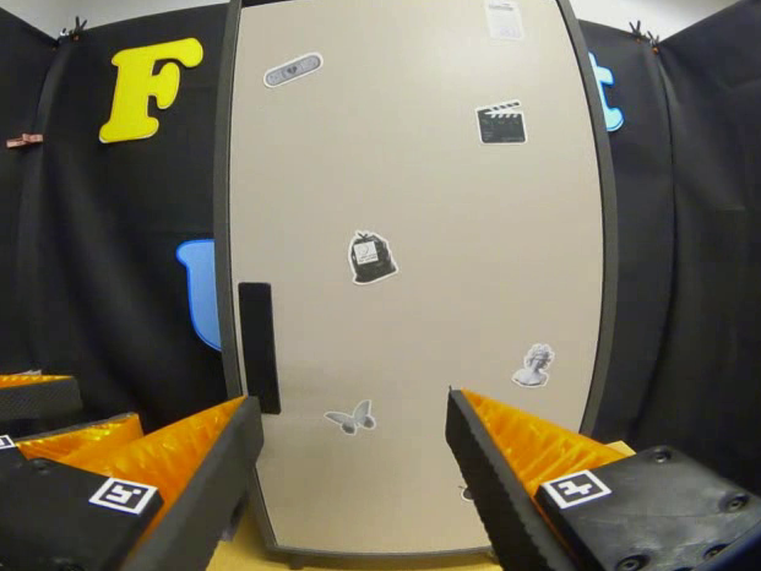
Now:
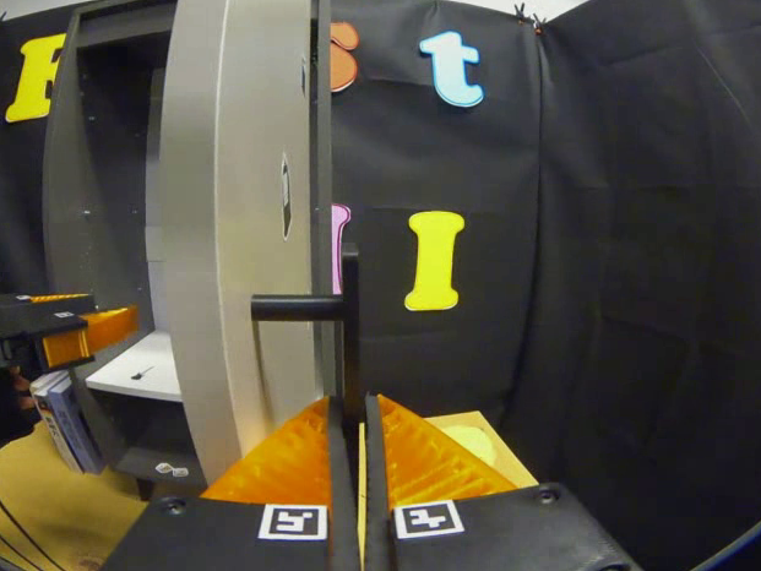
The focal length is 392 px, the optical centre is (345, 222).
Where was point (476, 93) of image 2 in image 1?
[617, 117]
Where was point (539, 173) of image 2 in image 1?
[673, 196]
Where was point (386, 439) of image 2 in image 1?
on the gripper
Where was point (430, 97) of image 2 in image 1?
hidden
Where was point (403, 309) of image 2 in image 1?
hidden
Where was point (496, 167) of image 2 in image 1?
[639, 192]
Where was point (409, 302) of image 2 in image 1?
hidden
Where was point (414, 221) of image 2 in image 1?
hidden
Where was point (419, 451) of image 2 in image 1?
on the gripper
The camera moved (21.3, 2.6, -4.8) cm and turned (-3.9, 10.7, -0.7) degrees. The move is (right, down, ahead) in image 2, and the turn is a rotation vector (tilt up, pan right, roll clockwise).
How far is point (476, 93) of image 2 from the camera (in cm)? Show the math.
Match in image 1: (617, 117)
Lens distortion: too large to triangulate
Depth ≈ 102.0 cm
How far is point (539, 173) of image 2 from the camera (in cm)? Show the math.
Match in image 1: (673, 196)
Lens distortion: too large to triangulate
Depth ≈ 106.3 cm
